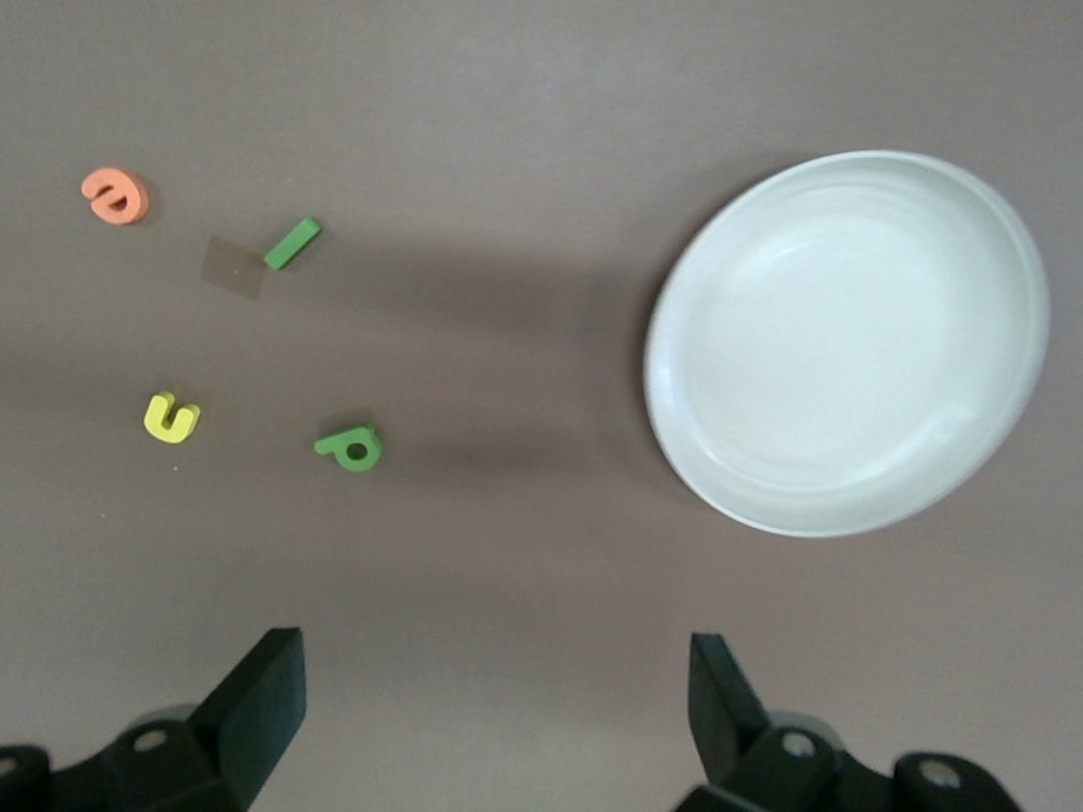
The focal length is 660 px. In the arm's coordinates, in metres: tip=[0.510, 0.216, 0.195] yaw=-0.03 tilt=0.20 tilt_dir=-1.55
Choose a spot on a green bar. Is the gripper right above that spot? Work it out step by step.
Green bar: at (307, 229)
Going straight down, the gripper lands at: (517, 401)
Error right in the picture ~ -0.099 m
Error up in the picture ~ 0.094 m
Picture right, in the arm's axes = (cos(yaw), sin(yaw)) = (cos(-0.03), sin(-0.03)) = (1.000, -0.030)
Picture up, in the arm's axes = (-sin(yaw), cos(yaw)) = (0.030, 1.000)
Move = error right * picture right + error up * picture up = -0.099 * (1.000, -0.030) + 0.094 * (0.030, 1.000) = (-0.096, 0.097) m
Goal = tip + move = (0.510, 0.216) + (-0.096, 0.097) = (0.414, 0.313) m
Distance to move = sqrt((-0.096)**2 + 0.097**2) = 0.136 m
Lined up (within 0.02 m)? 0.136 >= 0.02, so no
